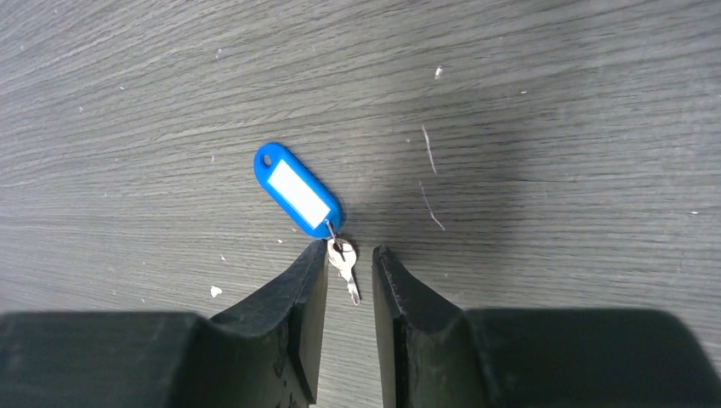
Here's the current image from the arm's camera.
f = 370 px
The longest visible dimension of the blue key at [296, 190] is 2 in.
Relative to the camera, the blue key at [296, 190] sits at a depth of 6 in.
